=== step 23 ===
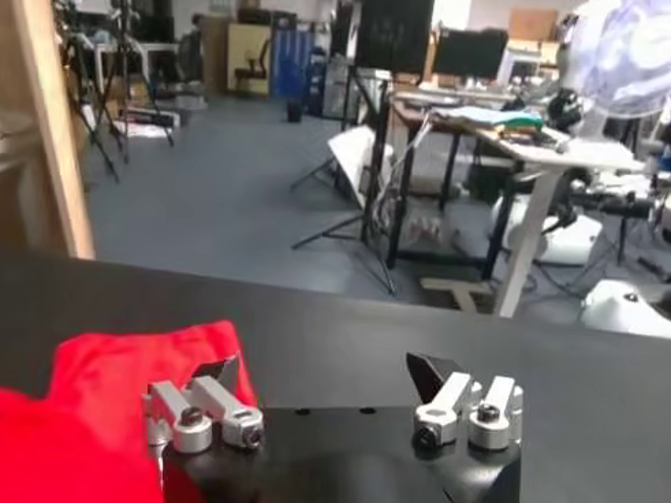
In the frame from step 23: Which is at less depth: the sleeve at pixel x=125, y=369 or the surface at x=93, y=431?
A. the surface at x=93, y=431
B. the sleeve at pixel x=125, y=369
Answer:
A
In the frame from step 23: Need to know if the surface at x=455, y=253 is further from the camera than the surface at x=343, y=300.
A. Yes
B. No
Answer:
A
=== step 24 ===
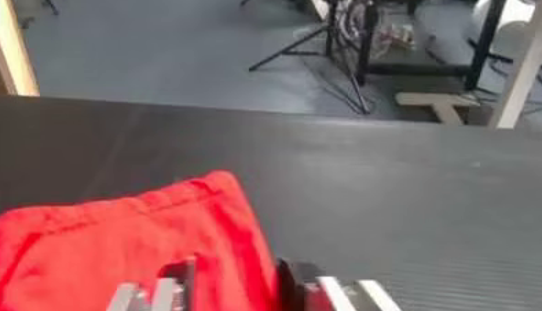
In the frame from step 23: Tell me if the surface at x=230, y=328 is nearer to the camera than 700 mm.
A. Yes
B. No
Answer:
A
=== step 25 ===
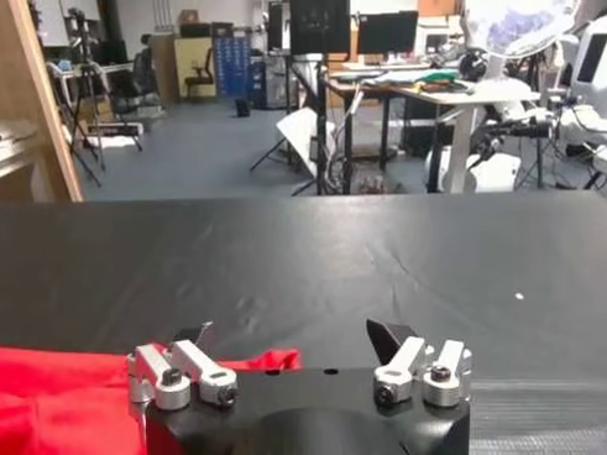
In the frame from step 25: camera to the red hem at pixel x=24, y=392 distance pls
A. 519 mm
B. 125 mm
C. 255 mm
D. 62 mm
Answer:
C
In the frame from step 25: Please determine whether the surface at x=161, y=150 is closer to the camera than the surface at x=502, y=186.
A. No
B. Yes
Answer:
A
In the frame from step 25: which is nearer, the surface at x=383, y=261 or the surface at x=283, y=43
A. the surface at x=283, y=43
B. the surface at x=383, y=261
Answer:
B
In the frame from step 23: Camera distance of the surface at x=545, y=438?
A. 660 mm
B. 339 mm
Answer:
B
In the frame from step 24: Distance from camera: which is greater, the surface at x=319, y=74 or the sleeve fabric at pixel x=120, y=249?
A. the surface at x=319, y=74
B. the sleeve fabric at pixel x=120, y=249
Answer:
A
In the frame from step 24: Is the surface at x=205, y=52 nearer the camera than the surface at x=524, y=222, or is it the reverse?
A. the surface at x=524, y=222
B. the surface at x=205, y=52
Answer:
A
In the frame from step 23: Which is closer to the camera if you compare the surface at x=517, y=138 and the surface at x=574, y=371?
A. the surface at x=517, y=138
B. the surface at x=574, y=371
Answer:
B
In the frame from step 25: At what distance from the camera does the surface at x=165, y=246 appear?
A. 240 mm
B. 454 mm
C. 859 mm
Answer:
B
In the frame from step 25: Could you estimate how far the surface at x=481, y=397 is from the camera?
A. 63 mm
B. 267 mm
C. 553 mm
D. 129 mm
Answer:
B
